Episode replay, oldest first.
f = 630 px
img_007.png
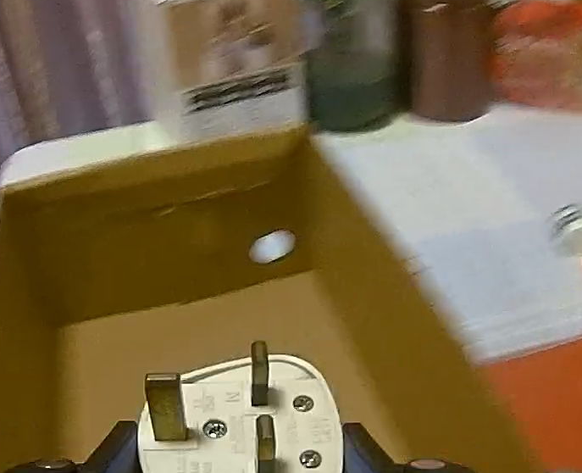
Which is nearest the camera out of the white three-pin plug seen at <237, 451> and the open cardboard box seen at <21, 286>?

It looks like the white three-pin plug is nearer.

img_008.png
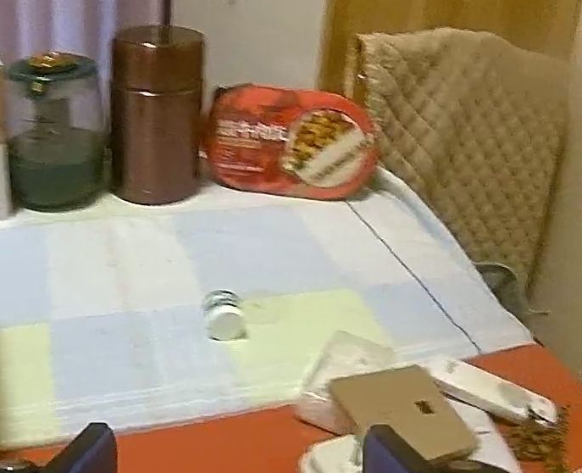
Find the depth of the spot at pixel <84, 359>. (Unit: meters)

0.492 metres from the camera.

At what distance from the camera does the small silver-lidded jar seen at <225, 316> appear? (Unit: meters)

Close to 0.529 metres.

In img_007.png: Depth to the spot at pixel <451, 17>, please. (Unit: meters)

Its depth is about 0.641 metres.

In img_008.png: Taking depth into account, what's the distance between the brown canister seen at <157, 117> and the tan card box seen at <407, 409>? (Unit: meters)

About 0.429 metres, straight-line.

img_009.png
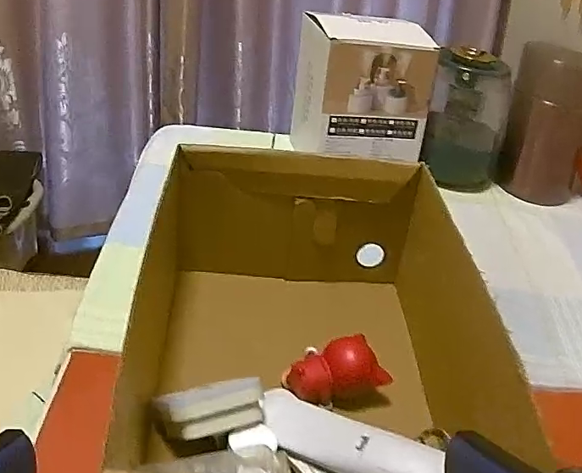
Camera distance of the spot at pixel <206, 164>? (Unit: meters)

About 0.527 metres from the camera.

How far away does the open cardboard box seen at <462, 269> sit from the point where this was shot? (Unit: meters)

Looks like 0.427 metres.

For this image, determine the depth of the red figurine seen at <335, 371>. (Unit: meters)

About 0.451 metres from the camera.

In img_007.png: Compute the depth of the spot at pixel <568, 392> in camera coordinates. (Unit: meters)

Roughly 0.387 metres from the viewpoint.

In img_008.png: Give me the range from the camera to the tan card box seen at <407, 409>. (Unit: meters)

The tan card box seen at <407, 409> sits about 0.440 metres away.

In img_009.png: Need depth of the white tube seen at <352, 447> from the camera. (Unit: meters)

Around 0.386 metres.

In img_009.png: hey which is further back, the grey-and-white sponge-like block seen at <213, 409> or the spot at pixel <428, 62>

The spot at pixel <428, 62>.

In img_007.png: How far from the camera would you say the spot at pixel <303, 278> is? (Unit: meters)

It's roughly 0.491 metres from the lens.

